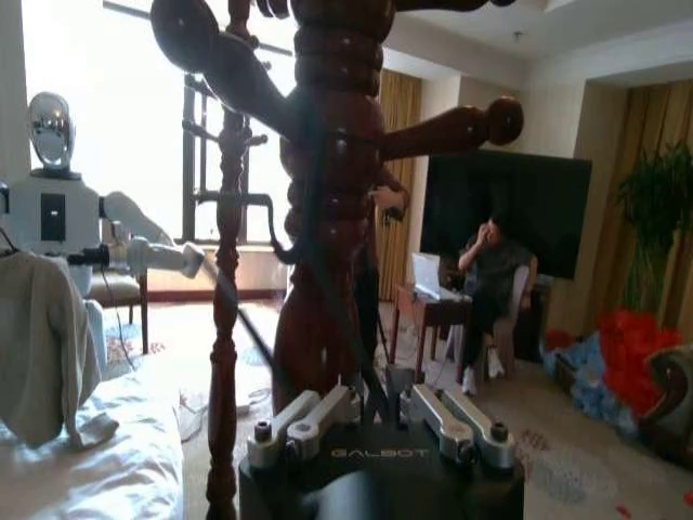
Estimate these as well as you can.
The surface at x=552, y=294 appears at a camera distance of 417 centimeters.
The surface at x=109, y=160 is more remote from the camera than the surface at x=62, y=210 by 230 centimeters.
The difference in camera distance, the surface at x=91, y=116 minus the surface at x=602, y=395, is 54 centimeters.
The distance from the camera to the surface at x=487, y=241 minus the distance to the surface at x=244, y=406 comes out to 101 centimeters.
